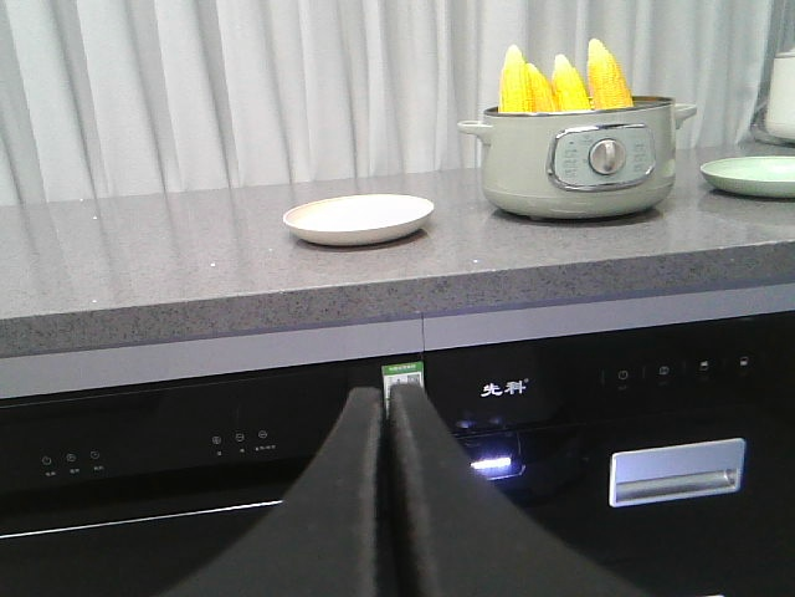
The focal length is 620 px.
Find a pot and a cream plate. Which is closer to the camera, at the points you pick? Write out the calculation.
Pot: pixel (586, 162), depth ~ 70.3 cm
Cream plate: pixel (360, 214), depth ~ 85.9 cm
Compare the depths: 70.3 < 85.9
Answer: pot
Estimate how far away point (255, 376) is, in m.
0.642
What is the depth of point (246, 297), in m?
0.606
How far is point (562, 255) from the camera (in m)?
0.650
